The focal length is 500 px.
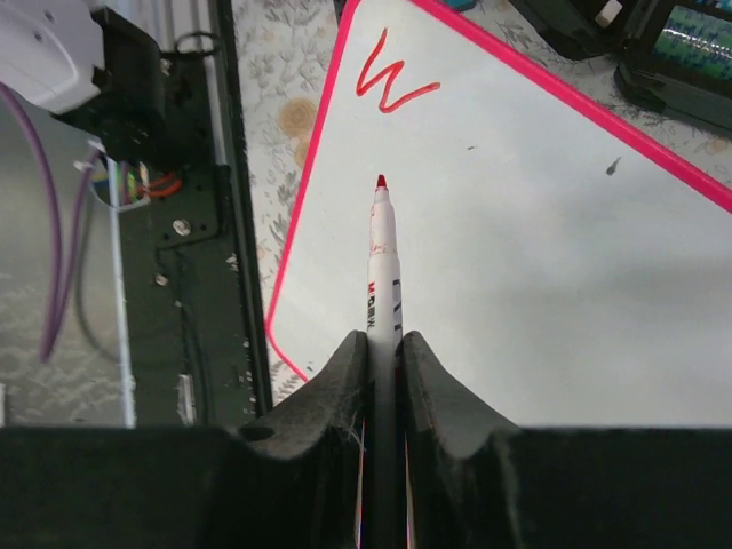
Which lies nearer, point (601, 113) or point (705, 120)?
point (601, 113)

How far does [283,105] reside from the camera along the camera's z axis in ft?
1.60

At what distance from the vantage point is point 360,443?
0.351 ft

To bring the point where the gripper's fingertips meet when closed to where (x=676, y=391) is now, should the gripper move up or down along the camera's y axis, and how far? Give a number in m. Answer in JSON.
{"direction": "down", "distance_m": 0.033}

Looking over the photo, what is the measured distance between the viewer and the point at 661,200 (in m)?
0.18

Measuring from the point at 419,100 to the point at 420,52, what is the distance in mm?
20

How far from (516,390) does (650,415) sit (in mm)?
69

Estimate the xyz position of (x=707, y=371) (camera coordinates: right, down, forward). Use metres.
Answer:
(0.145, 0.041, 0.201)

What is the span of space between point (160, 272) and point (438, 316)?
0.31 m

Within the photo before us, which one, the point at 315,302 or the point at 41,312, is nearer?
the point at 315,302

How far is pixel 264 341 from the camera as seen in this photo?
455 millimetres

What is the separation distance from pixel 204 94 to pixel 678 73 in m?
0.42

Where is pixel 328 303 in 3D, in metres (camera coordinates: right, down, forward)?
(-0.025, 0.020, 0.343)

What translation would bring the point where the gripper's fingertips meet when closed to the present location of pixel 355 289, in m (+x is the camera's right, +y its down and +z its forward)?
(-0.012, -0.010, 0.169)

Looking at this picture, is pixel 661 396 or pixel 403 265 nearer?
pixel 661 396

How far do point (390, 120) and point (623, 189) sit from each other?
0.11 m

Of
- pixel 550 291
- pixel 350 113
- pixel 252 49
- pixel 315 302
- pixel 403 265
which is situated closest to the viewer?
pixel 550 291

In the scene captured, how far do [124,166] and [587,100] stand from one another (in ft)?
1.54

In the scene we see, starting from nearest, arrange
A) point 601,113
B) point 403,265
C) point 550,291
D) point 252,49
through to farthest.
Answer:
1. point 601,113
2. point 550,291
3. point 403,265
4. point 252,49

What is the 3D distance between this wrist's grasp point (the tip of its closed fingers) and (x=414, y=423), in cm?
6.8

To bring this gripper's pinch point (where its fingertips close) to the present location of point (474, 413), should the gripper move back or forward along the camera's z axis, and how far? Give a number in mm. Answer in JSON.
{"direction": "back", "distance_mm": 67}

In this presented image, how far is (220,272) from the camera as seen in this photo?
0.47 m

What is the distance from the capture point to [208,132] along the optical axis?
0.50m

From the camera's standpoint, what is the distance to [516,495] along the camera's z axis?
0.03 metres

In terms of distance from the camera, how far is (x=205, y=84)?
0.51 m

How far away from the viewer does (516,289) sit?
0.24 m

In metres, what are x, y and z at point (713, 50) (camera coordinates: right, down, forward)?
(0.248, -0.160, 0.341)
